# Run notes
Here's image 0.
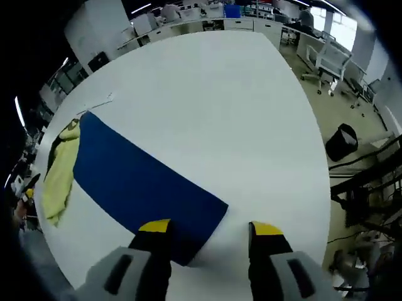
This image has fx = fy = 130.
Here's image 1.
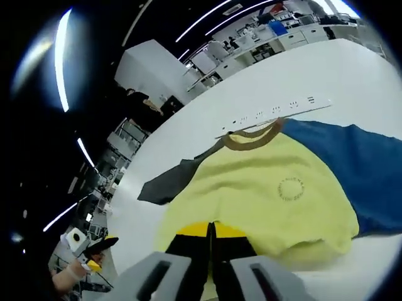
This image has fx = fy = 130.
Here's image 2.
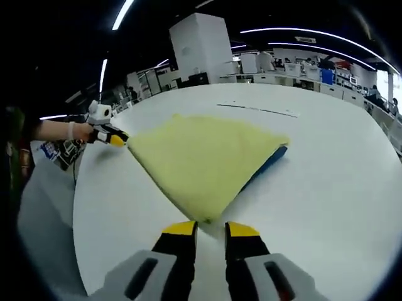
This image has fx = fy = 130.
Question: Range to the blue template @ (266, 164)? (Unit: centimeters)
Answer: 17.5

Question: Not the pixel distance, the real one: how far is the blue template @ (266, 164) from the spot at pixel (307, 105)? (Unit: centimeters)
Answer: 40.4

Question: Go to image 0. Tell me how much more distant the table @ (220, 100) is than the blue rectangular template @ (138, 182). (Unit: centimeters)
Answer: 3.9

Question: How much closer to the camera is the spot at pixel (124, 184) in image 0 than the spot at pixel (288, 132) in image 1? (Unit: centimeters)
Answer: 2.8

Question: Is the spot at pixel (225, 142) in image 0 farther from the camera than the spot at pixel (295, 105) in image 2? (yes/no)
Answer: no

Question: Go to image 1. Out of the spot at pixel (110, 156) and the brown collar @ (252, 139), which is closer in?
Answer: brown collar @ (252, 139)

